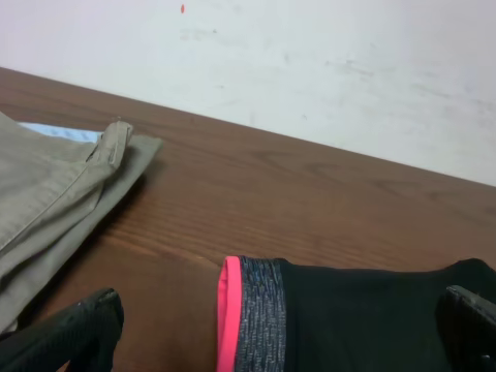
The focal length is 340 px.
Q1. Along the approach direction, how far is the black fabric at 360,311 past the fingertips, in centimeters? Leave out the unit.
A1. 15.5

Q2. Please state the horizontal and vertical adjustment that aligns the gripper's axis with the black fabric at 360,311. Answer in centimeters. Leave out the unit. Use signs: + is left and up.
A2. -7.2, -16.6

